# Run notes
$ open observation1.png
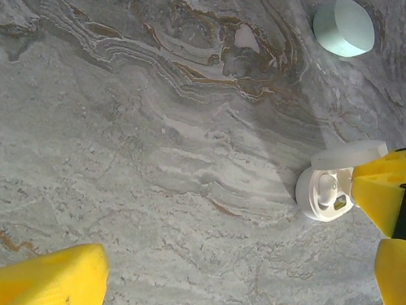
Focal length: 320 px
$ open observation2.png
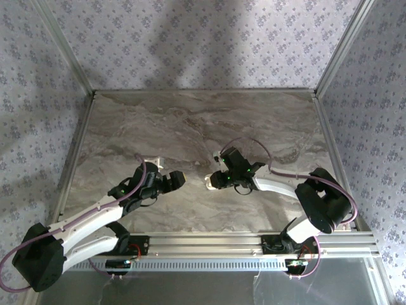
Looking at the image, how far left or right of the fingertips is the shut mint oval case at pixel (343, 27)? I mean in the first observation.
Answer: Maybe 8.0 cm to the right.
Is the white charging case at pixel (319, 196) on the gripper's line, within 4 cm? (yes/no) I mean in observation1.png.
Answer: no
